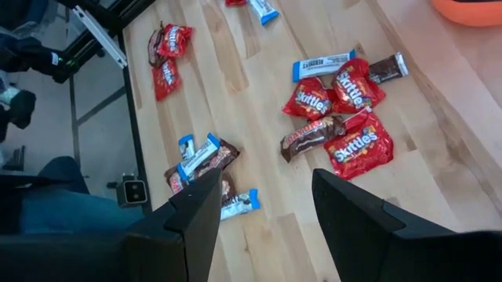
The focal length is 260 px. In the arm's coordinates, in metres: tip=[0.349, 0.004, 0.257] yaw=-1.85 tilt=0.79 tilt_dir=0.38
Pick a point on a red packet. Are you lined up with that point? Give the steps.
Red packet: pixel (359, 93)
Where the gripper would land if lowered straight down: (364, 196)
Gap right in the image ≈ 0.011 m
Gap up in the image ≈ 0.126 m
Image right, in the arm's axes = (cos(yaw), sin(yaw)) = (cos(-1.85), sin(-1.85)) = (-0.276, -0.961)
Image up, in the arm's axes = (-sin(yaw), cos(yaw)) = (0.961, -0.276)
Move = gap right * image right + gap up * image up = 0.011 * (-0.276, -0.961) + 0.126 * (0.961, -0.276) = (0.118, -0.045) m
Target = tip + move = (0.349, 0.004) + (0.118, -0.045) = (0.467, -0.041) m
Distance to move = sqrt(0.118^2 + (-0.045)^2) = 0.126 m
Lined up (within 0.02 m)? 0.126 >= 0.02, so no
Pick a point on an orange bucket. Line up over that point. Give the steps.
Orange bucket: pixel (474, 14)
Where the gripper would land if lowered straight down: (364, 196)
Gap right in the image ≈ 0.130 m
Gap up in the image ≈ 0.182 m
Image right, in the arm's axes = (cos(yaw), sin(yaw)) = (cos(-1.85), sin(-1.85)) = (-0.276, -0.961)
Image up, in the arm's axes = (-sin(yaw), cos(yaw)) = (0.961, -0.276)
Move = gap right * image right + gap up * image up = 0.130 * (-0.276, -0.961) + 0.182 * (0.961, -0.276) = (0.139, -0.175) m
Target = tip + move = (0.349, 0.004) + (0.139, -0.175) = (0.488, -0.171) m
Distance to move = sqrt(0.139^2 + (-0.175)^2) = 0.223 m
Lined up before moving (within 0.02 m)? 0.223 >= 0.02, so no
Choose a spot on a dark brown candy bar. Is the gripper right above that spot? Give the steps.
Dark brown candy bar: pixel (323, 129)
Where the gripper would land if lowered straight down: (364, 196)
Gap right in the image ≈ -0.040 m
Gap up in the image ≈ 0.087 m
Image right, in the arm's axes = (cos(yaw), sin(yaw)) = (cos(-1.85), sin(-1.85)) = (-0.276, -0.961)
Image up, in the arm's axes = (-sin(yaw), cos(yaw)) = (0.961, -0.276)
Move = gap right * image right + gap up * image up = -0.040 * (-0.276, -0.961) + 0.087 * (0.961, -0.276) = (0.095, 0.014) m
Target = tip + move = (0.349, 0.004) + (0.095, 0.014) = (0.444, 0.018) m
Distance to move = sqrt(0.095^2 + 0.014^2) = 0.096 m
Lined up (within 0.02 m)? 0.096 >= 0.02, so no
